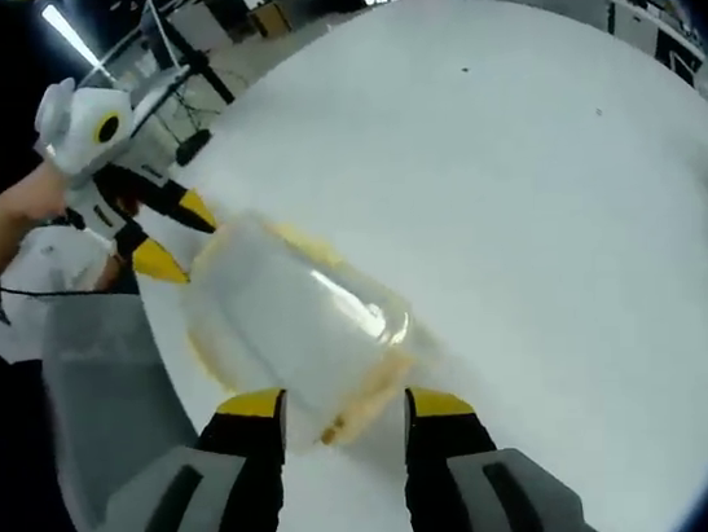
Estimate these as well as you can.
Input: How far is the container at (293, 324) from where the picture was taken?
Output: 24.0 centimeters.
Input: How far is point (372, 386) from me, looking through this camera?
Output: 19.6 centimeters.
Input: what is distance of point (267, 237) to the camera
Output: 29.3 centimeters.
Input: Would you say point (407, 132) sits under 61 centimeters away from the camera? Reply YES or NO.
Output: YES.
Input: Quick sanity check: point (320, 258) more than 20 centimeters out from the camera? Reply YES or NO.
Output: YES.
